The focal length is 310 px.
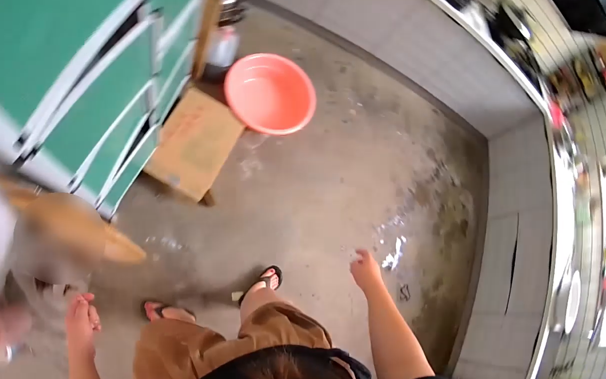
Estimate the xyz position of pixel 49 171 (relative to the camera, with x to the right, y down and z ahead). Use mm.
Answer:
(-521, -28, 478)

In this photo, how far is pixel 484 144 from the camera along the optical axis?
1.99 metres

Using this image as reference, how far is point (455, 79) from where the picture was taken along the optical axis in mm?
1525

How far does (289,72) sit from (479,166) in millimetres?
1530

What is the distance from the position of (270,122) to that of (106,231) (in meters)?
0.84

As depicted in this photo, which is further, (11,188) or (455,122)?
(455,122)

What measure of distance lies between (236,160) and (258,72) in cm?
41.5

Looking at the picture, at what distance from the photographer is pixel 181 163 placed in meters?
1.15

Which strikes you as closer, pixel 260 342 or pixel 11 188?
pixel 260 342

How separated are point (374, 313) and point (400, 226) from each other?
4.061 ft

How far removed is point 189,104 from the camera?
1.19 meters

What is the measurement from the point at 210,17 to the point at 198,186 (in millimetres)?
671

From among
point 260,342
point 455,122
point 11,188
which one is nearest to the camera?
point 260,342

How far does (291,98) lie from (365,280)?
990 mm

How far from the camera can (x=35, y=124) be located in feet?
1.02

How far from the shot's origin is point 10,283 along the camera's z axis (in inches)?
28.00

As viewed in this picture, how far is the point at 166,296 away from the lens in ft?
3.76

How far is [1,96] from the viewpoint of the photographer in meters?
0.24

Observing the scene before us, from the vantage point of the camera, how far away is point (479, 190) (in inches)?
75.42

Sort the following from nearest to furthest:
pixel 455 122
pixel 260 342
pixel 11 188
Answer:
pixel 260 342
pixel 11 188
pixel 455 122

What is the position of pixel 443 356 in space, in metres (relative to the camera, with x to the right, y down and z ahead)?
(0.944, 1.052, 1.605)

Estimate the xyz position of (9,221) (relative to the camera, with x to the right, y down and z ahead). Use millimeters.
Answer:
(-996, 140, 696)
